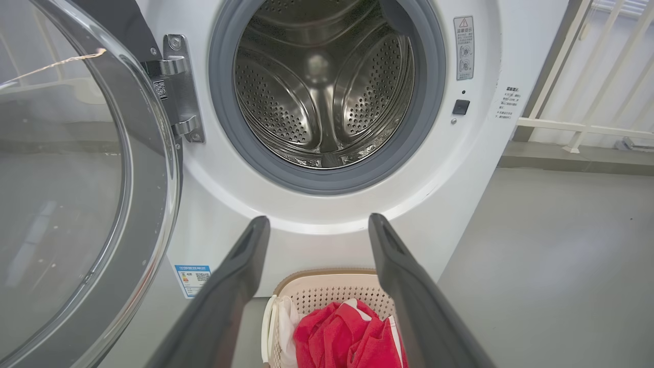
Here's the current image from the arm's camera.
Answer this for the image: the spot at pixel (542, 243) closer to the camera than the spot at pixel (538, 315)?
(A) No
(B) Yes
A
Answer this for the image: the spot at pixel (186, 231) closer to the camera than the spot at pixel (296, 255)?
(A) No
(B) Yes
B
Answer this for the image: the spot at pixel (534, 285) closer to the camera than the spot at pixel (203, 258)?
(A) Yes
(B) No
B
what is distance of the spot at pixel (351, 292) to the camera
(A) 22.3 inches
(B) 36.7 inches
A
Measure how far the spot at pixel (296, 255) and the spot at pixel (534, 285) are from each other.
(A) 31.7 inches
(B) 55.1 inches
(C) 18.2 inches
A
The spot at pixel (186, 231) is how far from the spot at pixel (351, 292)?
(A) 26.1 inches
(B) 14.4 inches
B
